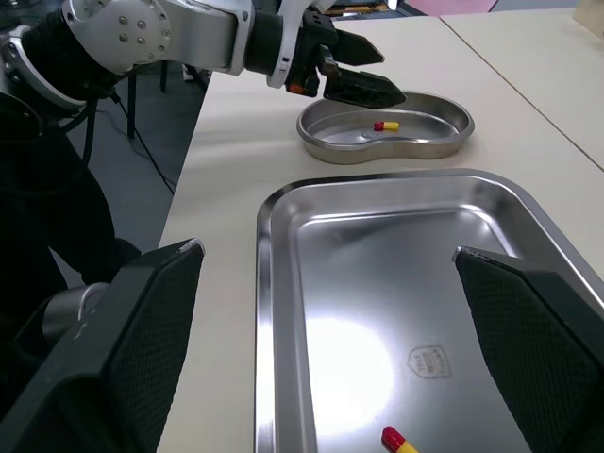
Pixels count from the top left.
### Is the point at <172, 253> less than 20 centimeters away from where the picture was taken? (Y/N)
Y

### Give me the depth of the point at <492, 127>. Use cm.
38.8 centimeters.

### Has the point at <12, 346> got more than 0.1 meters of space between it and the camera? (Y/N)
Y

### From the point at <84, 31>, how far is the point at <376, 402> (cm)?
Approximately 30.7 centimeters.

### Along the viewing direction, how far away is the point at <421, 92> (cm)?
Its depth is about 40.7 centimeters.

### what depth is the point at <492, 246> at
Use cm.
Close to 27.5 centimeters.

